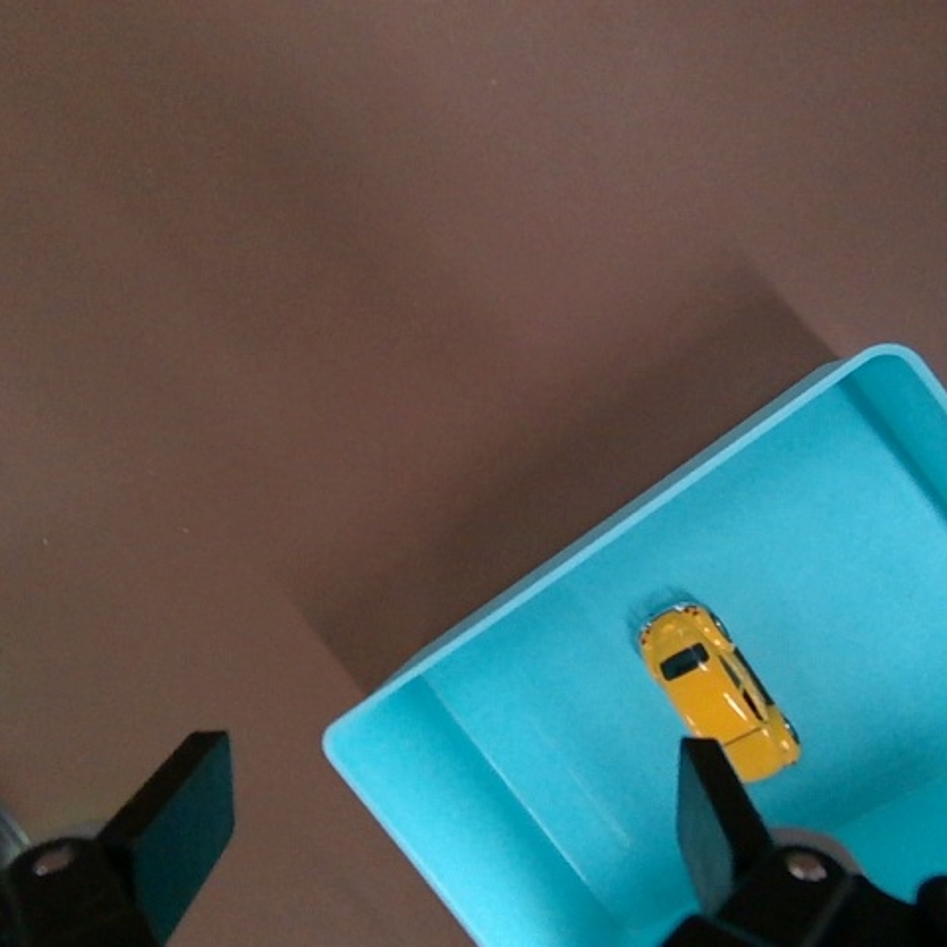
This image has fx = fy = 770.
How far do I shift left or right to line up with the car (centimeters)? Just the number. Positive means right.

11.9

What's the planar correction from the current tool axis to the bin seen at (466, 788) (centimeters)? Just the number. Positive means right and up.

-1.3, -15.0

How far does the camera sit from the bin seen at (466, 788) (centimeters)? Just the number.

43.7

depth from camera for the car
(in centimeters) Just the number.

39.1

